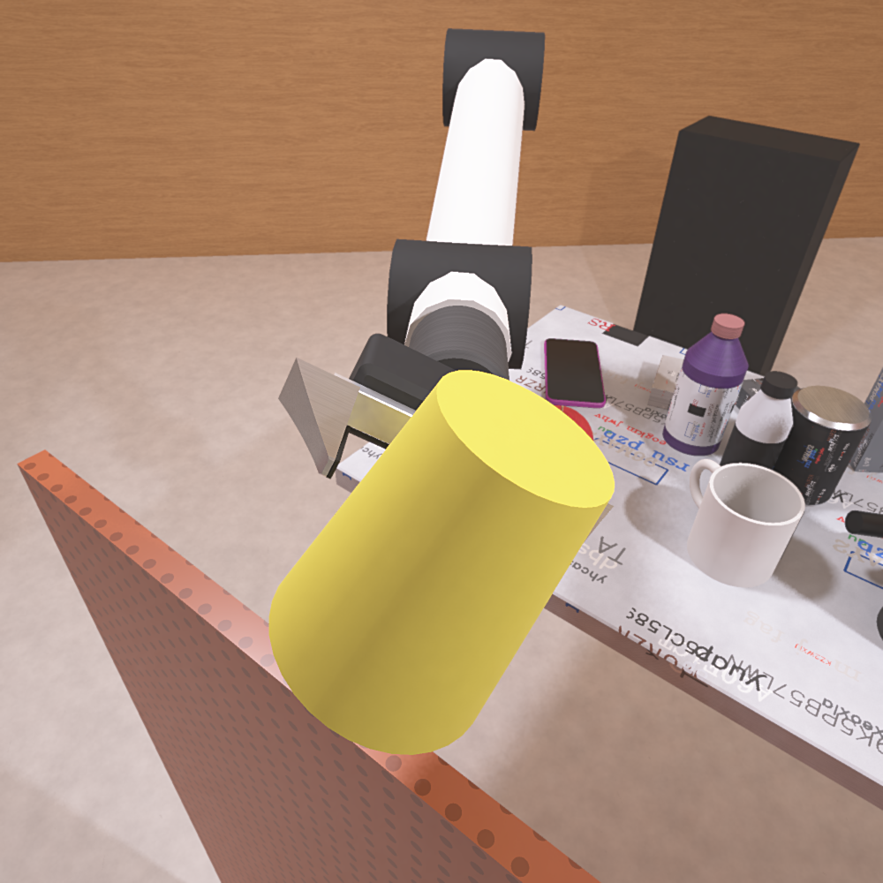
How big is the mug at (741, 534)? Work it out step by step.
Physical size ≈ 11.6 cm
Edge pixels: (736, 586), (750, 464)
Size in the image = √((750 - 736)² + (586 - 464)²) = 123 px
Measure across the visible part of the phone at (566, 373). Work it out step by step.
Physical size ≈ 7.5 cm
Edge pixels: (545, 373), (601, 373)
Size in the image = 601 - 545 = 56 px
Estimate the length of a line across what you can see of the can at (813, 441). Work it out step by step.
Physical size ≈ 6.5 cm
Edge pixels: (790, 429), (850, 461)
Size in the image = √((850 - 790)² + (461 - 429)²) = 68 px
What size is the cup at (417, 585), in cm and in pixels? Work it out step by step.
Physical size ≈ 13.1 cm
Edge pixels: (330, 728), (535, 395)
Size in the image = √((535 - 330)² + (728 - 395)²) = 391 px
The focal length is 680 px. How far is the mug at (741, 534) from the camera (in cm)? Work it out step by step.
Distance = focal length × physical size / size in the image = 680 × 11.6 / 123 = 64.1 cm
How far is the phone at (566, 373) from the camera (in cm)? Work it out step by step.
Distance = focal length × physical size / size in the image = 680 × 7.5 / 56 = 91.1 cm
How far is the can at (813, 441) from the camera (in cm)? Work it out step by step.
Distance = focal length × physical size / size in the image = 680 × 6.5 / 68 = 65.0 cm
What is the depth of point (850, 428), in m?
0.656
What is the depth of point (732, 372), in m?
0.716
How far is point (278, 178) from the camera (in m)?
3.043
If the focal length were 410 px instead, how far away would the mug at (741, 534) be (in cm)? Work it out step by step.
Distance = focal length × physical size / size in the image = 410 × 11.6 / 123 = 38.7 cm
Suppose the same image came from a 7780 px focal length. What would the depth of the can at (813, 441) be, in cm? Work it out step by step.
Distance = focal length × physical size / size in the image = 7780 × 6.5 / 68 = 743.7 cm
